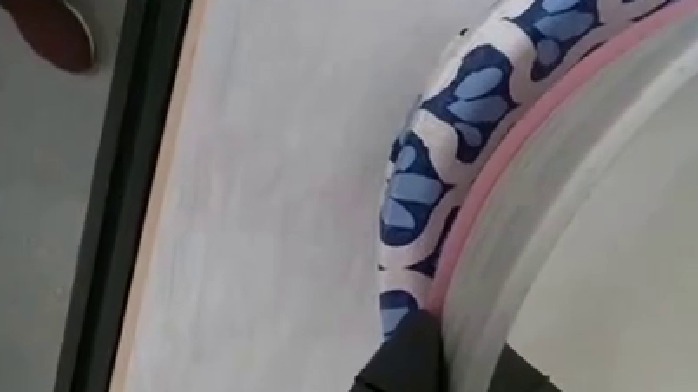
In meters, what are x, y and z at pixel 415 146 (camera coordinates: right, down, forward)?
(0.015, -0.011, 0.128)

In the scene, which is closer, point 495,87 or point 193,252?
point 495,87

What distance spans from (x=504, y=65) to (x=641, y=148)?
3.5cm

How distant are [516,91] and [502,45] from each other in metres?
0.010

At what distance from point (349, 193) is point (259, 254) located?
1.38 inches

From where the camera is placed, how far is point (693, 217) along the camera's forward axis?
11.0cm

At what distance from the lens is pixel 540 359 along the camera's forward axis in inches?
4.45

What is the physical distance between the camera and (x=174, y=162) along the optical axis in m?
0.181

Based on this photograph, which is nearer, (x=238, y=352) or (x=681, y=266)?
(x=681, y=266)

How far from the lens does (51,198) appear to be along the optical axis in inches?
37.51

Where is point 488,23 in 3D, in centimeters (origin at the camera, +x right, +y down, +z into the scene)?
(3.1, -3.8, 12.6)

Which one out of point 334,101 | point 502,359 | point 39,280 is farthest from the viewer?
point 39,280

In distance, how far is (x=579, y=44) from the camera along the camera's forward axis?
124mm

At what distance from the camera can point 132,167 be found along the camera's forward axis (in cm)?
18.3

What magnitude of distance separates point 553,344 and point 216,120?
0.118 meters

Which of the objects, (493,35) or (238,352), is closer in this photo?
(493,35)

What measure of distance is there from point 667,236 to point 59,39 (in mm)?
932

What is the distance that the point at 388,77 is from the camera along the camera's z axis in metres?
0.169

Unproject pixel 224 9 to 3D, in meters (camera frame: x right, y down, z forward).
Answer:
(-0.037, -0.056, 0.175)

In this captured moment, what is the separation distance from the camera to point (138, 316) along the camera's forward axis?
187mm

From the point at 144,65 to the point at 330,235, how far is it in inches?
3.13

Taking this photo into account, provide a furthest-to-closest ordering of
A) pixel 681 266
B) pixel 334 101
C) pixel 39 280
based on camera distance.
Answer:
pixel 39 280 > pixel 334 101 > pixel 681 266

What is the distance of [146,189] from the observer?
0.183 metres
